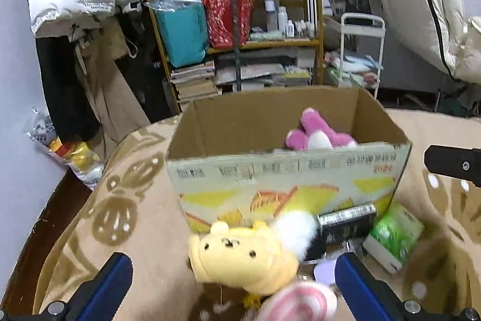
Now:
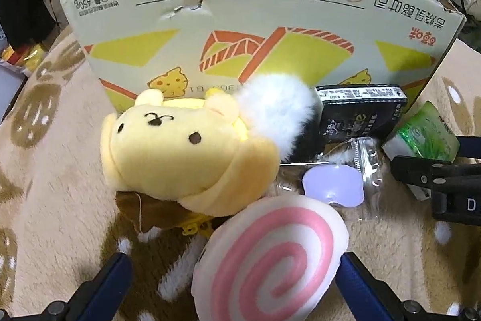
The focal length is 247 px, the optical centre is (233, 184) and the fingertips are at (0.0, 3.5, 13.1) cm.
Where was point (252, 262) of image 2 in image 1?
[284, 314]
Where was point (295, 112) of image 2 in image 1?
[307, 235]
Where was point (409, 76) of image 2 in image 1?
[378, 193]
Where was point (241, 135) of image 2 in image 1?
[277, 251]
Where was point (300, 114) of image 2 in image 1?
[310, 235]
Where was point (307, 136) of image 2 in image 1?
[315, 246]
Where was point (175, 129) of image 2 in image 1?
[241, 249]
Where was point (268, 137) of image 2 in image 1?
[292, 251]
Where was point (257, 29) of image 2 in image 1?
[282, 188]
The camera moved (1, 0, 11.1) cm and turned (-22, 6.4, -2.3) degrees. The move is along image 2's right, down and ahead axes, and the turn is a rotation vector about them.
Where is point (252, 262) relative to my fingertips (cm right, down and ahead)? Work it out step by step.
Same point in image 1: (284, 314)
Lens distortion: too large to triangulate
Estimated depth ~ 9.4 cm
Right of the camera = (x - centre x) * depth / focal length = (252 - 233) * 9.4 / 247 = 0.7 cm
Down from the camera = (y - centre y) * depth / focal length = (262 - 184) * 9.4 / 247 = 3.0 cm
Offset = (right, down, depth) - fingertips = (0.7, 3.0, 9.4) - (0.0, 3.5, 13.1) = (0.7, -0.5, -3.7) cm
Between the fingers? maybe
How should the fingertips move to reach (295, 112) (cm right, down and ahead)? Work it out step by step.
Same point in image 1: (307, 235)
Lens distortion: too large to triangulate
Estimated depth ~ 12.9 cm
Right of the camera ~ 3.4 cm
Down from the camera ~ -3.9 cm
Offset = (right, down, depth) - fingertips = (3.4, -3.9, 12.9) - (0.0, 3.5, 13.1) = (3.4, -7.4, -0.2) cm
Between the fingers? no
